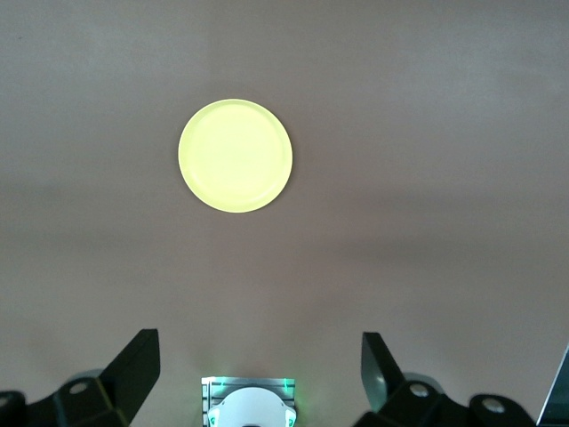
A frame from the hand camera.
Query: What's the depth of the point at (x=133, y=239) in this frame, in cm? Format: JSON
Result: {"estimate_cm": 61.2}
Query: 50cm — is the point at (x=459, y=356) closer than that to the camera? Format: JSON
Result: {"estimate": false}
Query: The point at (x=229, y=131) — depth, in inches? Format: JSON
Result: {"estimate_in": 22.1}
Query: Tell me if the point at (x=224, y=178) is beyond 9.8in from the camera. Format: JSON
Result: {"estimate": true}
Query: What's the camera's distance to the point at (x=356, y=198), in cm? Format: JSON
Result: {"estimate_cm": 60.6}
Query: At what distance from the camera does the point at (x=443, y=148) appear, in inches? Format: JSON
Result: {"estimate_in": 23.0}
